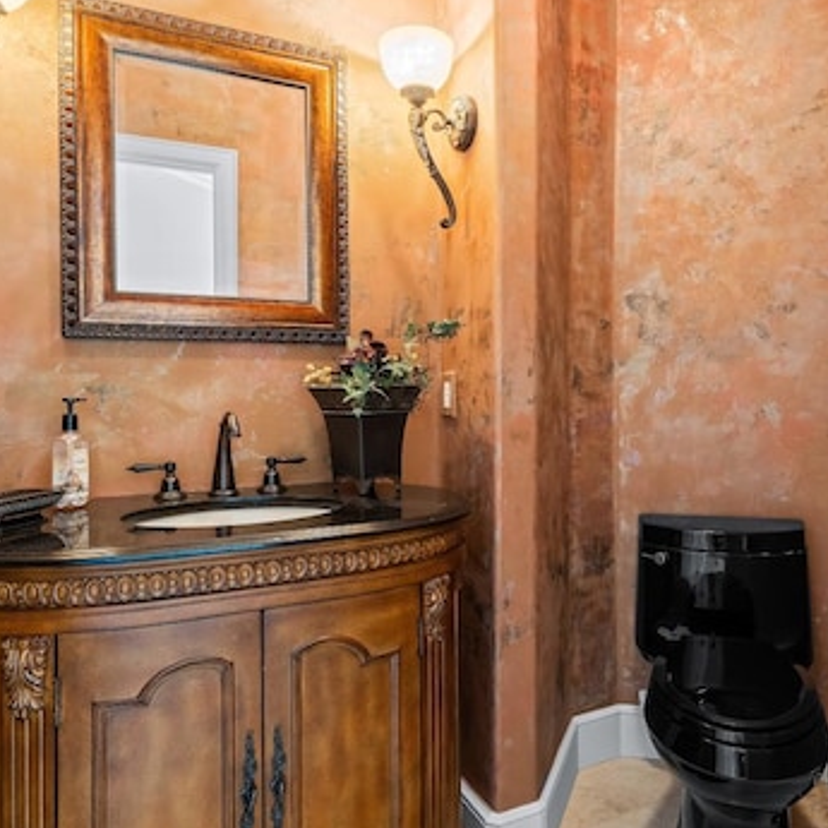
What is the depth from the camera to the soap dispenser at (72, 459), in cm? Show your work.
Edge pixels: (70, 395), (70, 510)
Physical size across the view: about 26.6 cm
Size in the image = 510 - 395 = 115 px
Focal length: about 670 px
Distance = focal length * physical size / size in the image = 670 * 26.6 / 115 = 155.0 cm
